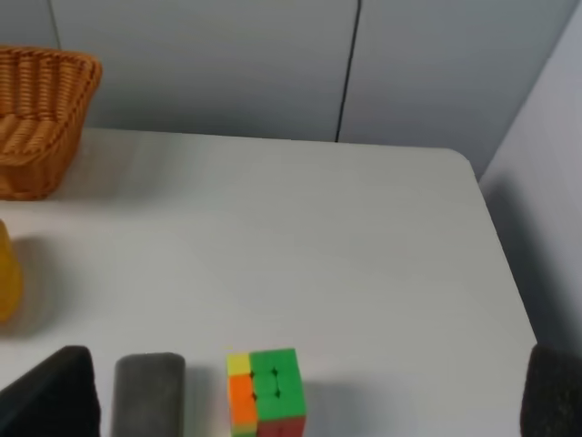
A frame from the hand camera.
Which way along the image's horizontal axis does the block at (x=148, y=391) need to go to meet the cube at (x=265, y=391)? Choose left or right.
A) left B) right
B)
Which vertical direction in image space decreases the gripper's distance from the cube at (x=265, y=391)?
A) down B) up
A)
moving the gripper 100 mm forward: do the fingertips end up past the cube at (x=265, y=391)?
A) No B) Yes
A)
